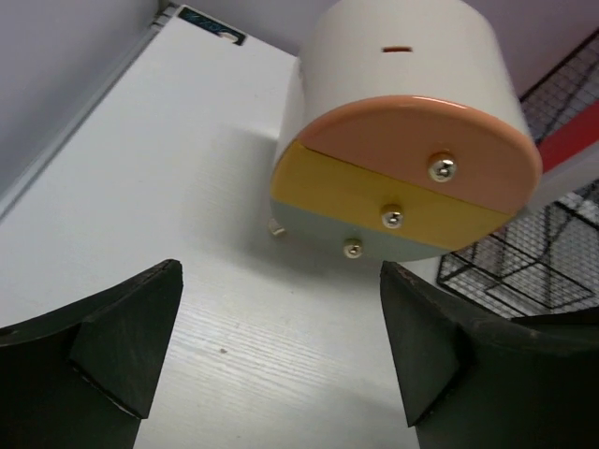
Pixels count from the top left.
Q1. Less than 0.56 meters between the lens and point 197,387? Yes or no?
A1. yes

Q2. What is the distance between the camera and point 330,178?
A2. 314 millimeters

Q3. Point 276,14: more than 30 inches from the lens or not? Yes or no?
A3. no

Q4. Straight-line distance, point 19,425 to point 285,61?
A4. 629 millimeters

